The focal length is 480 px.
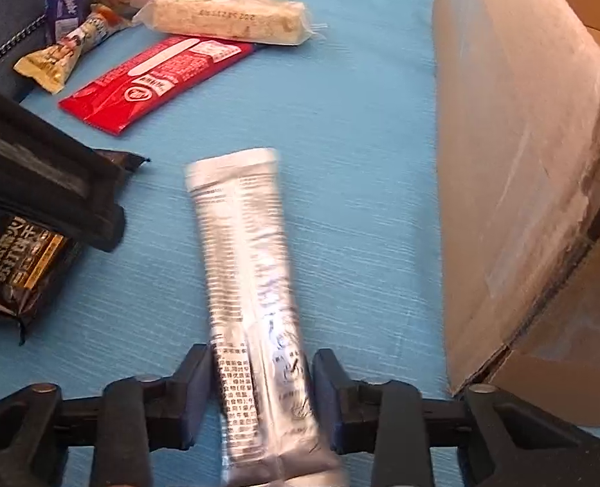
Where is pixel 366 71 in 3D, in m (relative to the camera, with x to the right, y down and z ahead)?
(0.046, -0.116, 0.309)

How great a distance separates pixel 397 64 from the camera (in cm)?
31.7

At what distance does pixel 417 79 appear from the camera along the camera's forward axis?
307mm

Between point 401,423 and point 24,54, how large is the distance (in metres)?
0.343

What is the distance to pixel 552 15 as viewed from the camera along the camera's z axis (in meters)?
0.099

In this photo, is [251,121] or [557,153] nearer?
[557,153]

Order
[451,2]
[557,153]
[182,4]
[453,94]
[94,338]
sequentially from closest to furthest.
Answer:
[557,153] → [94,338] → [453,94] → [451,2] → [182,4]

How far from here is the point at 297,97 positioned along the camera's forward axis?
28.5 cm

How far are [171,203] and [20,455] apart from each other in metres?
0.172

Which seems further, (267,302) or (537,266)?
(267,302)

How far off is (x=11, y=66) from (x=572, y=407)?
1.227 ft

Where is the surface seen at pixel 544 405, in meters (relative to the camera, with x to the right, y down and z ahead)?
(0.088, 0.057, 0.149)

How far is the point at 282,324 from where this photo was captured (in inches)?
6.00

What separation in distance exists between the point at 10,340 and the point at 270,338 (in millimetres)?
112

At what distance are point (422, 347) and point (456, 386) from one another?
0.081ft

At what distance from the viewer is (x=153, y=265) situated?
0.200 m

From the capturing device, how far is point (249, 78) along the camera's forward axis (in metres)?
0.298

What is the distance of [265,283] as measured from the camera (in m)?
0.166

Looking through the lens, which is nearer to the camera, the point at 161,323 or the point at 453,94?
the point at 161,323

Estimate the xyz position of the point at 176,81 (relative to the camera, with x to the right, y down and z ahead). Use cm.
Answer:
(-7.5, -10.0, 27.7)

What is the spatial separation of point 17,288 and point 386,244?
0.160 metres

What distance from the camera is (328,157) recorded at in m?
0.251

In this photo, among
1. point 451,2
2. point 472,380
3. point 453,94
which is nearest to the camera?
point 472,380
